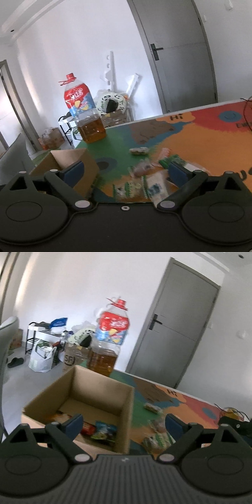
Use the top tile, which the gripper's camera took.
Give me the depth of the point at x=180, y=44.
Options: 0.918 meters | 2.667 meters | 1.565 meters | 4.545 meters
1.565 meters
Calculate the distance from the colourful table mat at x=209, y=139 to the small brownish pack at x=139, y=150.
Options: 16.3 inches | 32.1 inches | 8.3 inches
8.3 inches
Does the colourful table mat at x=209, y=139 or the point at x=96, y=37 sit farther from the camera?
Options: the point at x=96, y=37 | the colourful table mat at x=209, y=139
the point at x=96, y=37
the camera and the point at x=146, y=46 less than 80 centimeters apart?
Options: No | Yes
No
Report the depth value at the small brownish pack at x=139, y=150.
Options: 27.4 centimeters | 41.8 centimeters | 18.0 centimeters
41.8 centimeters
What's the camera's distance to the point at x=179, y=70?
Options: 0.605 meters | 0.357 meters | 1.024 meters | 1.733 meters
1.733 meters
